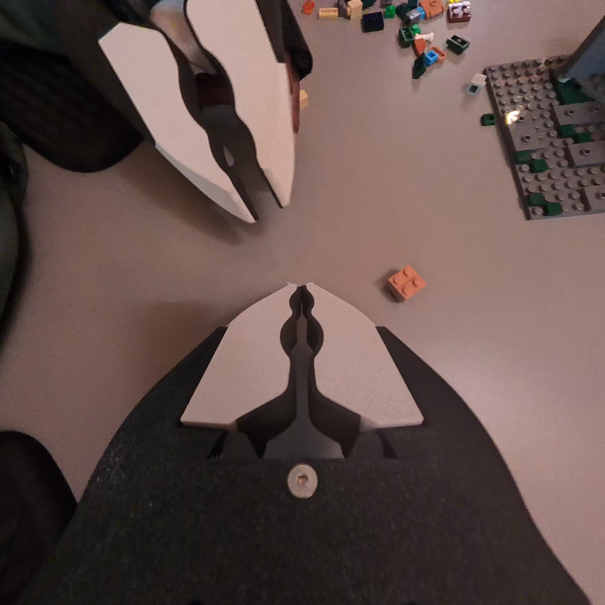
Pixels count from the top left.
**what is distance of pixel x=599, y=292 to the camera
Answer in m.**
0.152

**What's the distance from my viewpoint to pixel x=103, y=118, in m?**
0.193

**What's the z-distance of pixel x=358, y=172 from the camera, in m?**
0.185

**Depth reading at pixel x=59, y=49, in m?**
0.206

**How far is pixel x=103, y=118 to pixel x=599, y=292, in m?**
0.358

**What's the camera's distance to pixel x=36, y=179, in m?**
0.208

